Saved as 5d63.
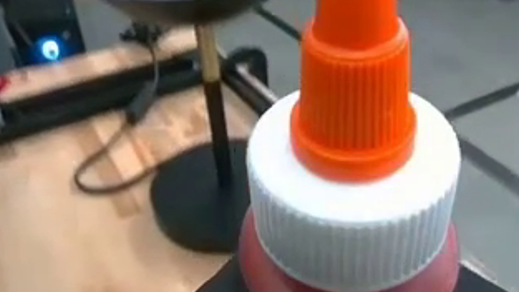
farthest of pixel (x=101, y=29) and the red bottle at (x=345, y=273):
pixel (x=101, y=29)
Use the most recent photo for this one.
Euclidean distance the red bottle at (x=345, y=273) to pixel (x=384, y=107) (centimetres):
2.2
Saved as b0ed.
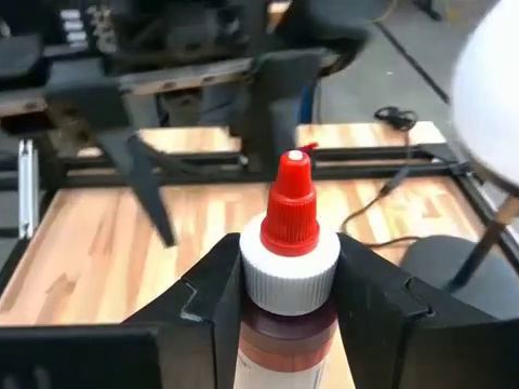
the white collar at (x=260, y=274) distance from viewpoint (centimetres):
8.8
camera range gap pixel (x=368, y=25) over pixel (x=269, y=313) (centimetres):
7.6
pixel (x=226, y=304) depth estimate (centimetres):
7.1
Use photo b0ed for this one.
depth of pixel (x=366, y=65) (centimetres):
302.3
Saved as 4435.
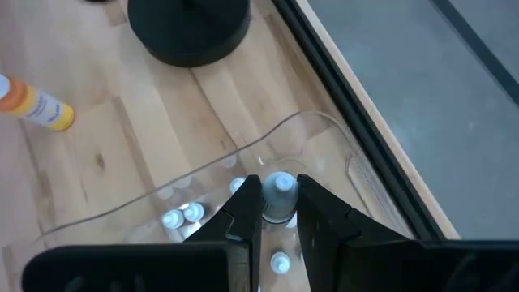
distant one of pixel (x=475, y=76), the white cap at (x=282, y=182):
pixel (x=475, y=76)
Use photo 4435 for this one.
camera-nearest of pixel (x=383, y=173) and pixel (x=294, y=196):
pixel (x=294, y=196)
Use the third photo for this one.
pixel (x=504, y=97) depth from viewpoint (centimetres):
123.8
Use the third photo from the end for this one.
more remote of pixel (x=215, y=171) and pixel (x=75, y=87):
pixel (x=75, y=87)
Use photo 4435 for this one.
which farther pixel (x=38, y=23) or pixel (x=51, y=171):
pixel (x=38, y=23)
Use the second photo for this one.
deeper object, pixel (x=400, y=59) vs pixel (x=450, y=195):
pixel (x=400, y=59)
